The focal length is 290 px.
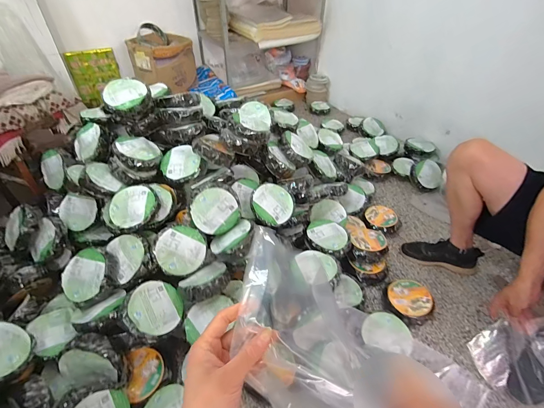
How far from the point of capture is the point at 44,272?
99.2cm

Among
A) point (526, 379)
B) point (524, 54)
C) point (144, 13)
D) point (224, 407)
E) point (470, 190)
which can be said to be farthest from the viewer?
point (144, 13)

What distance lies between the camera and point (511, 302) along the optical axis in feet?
2.529

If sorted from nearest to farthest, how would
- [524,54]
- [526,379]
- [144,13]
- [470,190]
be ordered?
[526,379], [470,190], [524,54], [144,13]

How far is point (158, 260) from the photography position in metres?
0.893

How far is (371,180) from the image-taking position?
1.522 meters

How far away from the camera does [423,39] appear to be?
148.0 centimetres

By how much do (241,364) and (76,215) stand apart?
1055mm

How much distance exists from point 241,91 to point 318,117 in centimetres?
61.0

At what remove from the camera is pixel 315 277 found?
941 millimetres

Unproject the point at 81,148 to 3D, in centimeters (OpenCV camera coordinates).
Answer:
(-74.2, -21.6, 113.0)

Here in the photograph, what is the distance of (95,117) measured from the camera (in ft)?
3.942

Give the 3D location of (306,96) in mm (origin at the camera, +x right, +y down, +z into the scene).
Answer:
(266, -829, 2233)

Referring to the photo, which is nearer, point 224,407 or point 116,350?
point 224,407

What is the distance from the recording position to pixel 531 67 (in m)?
1.081

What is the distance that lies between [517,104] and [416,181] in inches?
19.20

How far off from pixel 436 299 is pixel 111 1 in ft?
7.935

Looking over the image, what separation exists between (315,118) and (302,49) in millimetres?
621

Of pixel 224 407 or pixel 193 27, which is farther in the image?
pixel 193 27

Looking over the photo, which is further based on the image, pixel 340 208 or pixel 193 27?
pixel 193 27

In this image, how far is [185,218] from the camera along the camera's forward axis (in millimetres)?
1014

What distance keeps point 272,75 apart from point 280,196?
4.957 ft

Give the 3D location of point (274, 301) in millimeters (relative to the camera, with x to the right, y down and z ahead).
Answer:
(7, 316, 937)
